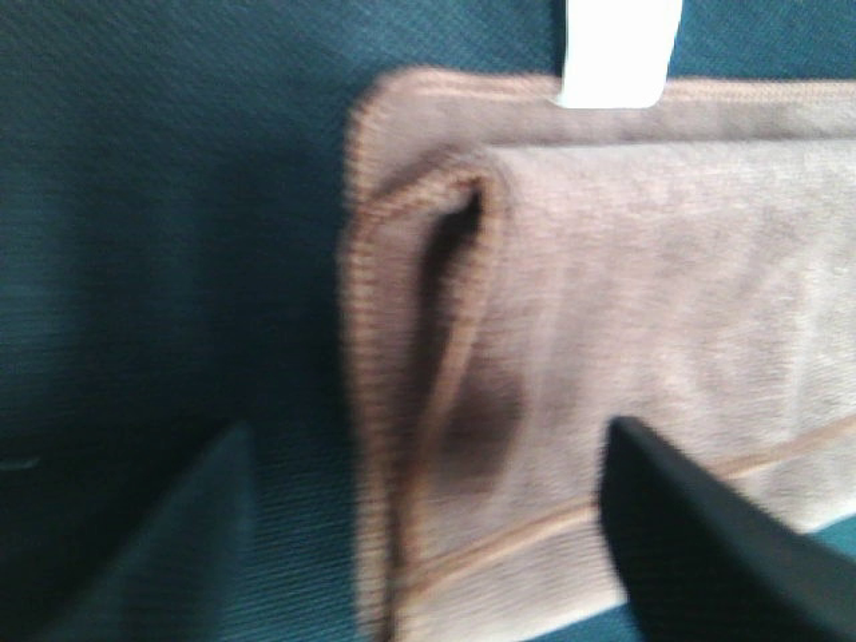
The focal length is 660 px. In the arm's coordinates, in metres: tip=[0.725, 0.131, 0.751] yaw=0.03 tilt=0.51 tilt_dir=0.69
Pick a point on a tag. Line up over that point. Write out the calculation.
Tag: at (615, 54)
Spot straight below the gripper: (388, 439)
Offset right in the picture: about 0.059 m
Offset up in the picture: about 0.087 m
Picture right, in the arm's axes = (cos(yaw), sin(yaw)) = (cos(0.03), sin(0.03)) = (1.000, 0.030)
Picture up, in the arm's axes = (-sin(yaw), cos(yaw)) = (-0.030, 1.000)
Move = offset right * picture right + offset up * picture up = 0.059 * (1.000, 0.030) + 0.087 * (-0.030, 1.000) = (0.056, 0.089) m
Target = tip + move = (0.725, 0.131) + (0.056, 0.089) = (0.781, 0.220) m
Length of the move = sqrt(0.056^2 + 0.089^2) = 0.105 m
Lined up before the move (within 0.02 m)? 0.105 >= 0.02, so no
